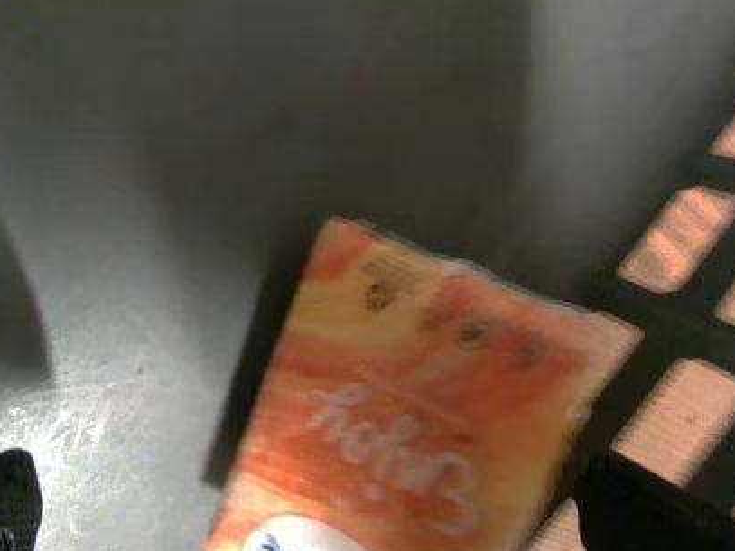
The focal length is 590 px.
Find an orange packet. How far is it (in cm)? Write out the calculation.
Position in the image: (418, 430)
Opposite edges: (260, 384), (545, 496)
Size in the image = √((545 - 260)² + (496 - 384)²) = 306 px
Physical size ≈ 5.3 cm
Distance = focal length · physical size / size in the image = 590 · 5.3 / 306 = 10.2 cm
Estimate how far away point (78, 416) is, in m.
0.117
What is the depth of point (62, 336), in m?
0.111
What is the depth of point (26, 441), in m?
0.114
